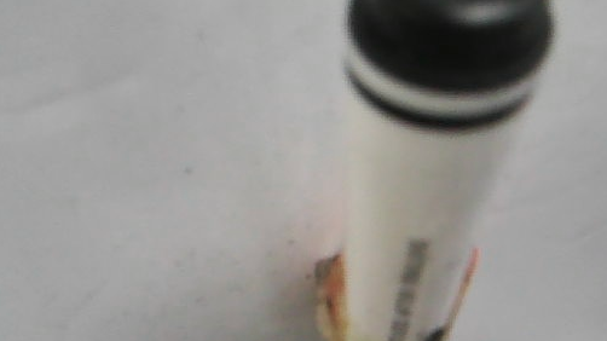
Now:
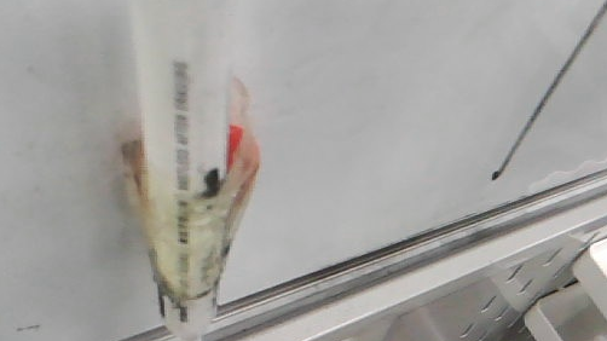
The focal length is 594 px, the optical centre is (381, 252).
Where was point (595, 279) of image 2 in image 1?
out of view
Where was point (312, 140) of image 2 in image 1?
[532, 242]
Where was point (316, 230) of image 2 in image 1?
out of view
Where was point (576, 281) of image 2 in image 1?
out of view
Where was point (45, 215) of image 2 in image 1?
[208, 328]
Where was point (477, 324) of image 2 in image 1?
out of view
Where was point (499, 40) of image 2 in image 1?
out of view
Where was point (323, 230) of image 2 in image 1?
out of view
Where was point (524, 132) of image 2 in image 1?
out of view
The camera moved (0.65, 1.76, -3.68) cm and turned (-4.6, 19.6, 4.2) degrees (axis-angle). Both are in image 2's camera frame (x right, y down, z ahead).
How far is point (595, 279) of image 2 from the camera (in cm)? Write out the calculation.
In image 1: out of view, so can't triangulate
Estimated depth ≈ 47.0 cm
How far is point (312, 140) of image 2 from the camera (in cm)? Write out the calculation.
In image 1: (532, 242)
Lens distortion: small
Without the rotation = (532, 242) rotated by (4.6, -19.6, -4.2) degrees = (323, 191)
Shift in y = 191 - 140 = 51 px
Pixels from centre = 191 - 252 = -61 px
Depth = (focal length · move down - pixels from centre · move ahead) / shift = (594 · 1.76 - (-61) · (-3.68)) / 51 = (1045.44 - 224.48) / 51 = 820.96 / 51 = 16.1 cm
